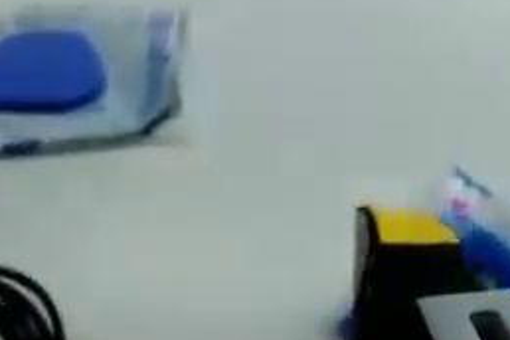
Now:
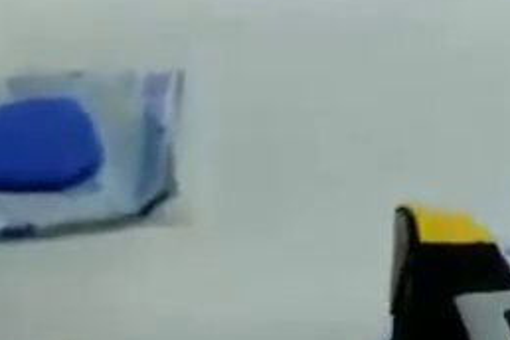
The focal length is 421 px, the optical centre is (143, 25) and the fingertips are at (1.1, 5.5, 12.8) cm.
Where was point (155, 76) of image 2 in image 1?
[159, 12]
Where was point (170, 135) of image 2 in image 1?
[174, 63]
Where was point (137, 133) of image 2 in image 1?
[141, 62]
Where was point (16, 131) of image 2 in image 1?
[22, 58]
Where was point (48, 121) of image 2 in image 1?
[53, 50]
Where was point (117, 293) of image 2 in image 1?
[116, 212]
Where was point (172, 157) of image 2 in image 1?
[176, 83]
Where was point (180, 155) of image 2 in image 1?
[183, 82]
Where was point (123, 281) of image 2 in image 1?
[123, 200]
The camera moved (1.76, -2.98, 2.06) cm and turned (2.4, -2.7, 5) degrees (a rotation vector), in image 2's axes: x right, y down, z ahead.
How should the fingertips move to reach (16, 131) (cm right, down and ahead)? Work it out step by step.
In image 1: (22, 58)
Lens distortion: too large to triangulate
Depth by eye ≈ 27.0 cm
Right of the camera ≈ -8.6 cm
Down from the camera ≈ 7.2 cm
Offset = (right, down, depth) − fingertips = (-8.6, 7.2, 27.0) − (1.1, 5.5, 12.8) = (-9.7, 1.7, 14.2) cm
Between the fingers? no
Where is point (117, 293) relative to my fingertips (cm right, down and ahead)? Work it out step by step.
In image 1: (116, 212)
Lens distortion: too large to triangulate
Depth by eye ≈ 17.6 cm
Right of the camera ≈ -1.3 cm
Down from the camera ≈ 13.1 cm
Offset = (right, down, depth) − fingertips = (-1.3, 13.1, 17.6) − (1.1, 5.5, 12.8) = (-2.4, 7.6, 4.8) cm
Between the fingers? no
